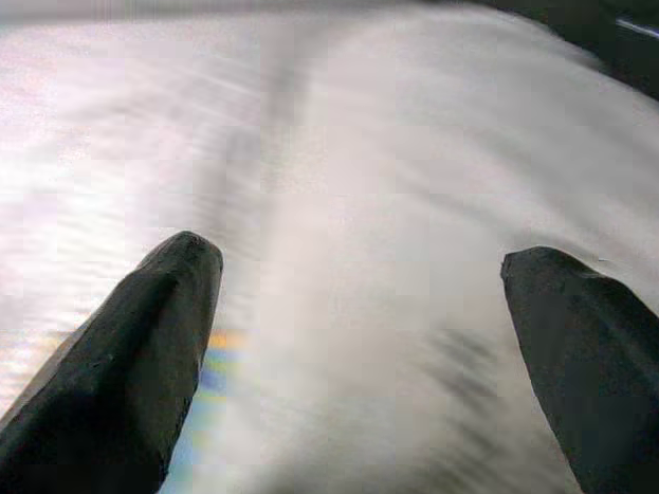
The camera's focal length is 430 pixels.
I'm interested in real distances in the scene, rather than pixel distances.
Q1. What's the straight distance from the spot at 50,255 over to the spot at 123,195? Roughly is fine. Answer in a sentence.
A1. Going straight from the spot at 50,255 to the spot at 123,195 covers 12 centimetres.

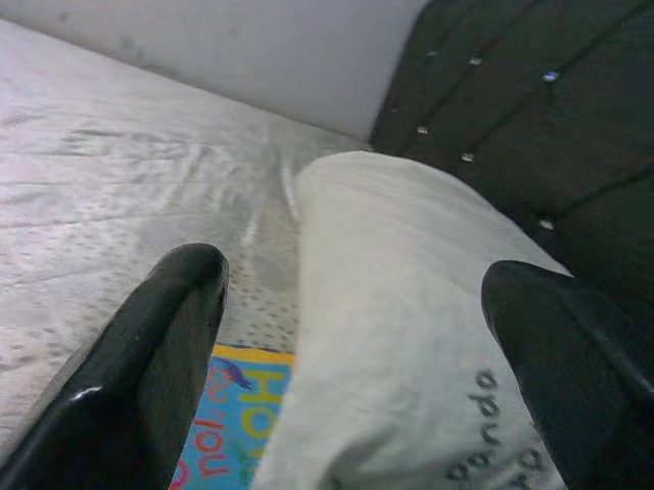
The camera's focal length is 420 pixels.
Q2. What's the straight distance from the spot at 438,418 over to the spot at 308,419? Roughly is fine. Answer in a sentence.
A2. Going straight from the spot at 438,418 to the spot at 308,419 covers 9 centimetres.

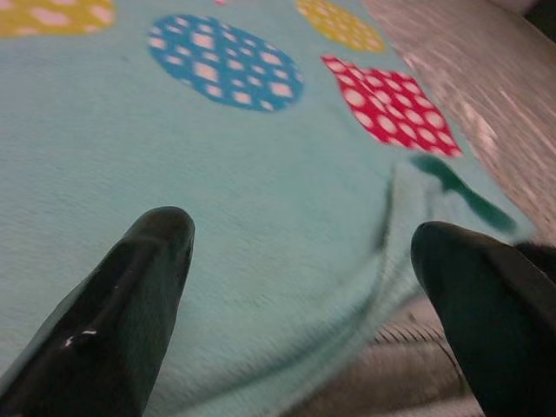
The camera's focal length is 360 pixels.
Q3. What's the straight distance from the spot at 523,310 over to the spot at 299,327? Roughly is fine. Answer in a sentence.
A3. Going straight from the spot at 523,310 to the spot at 299,327 covers 10 centimetres.

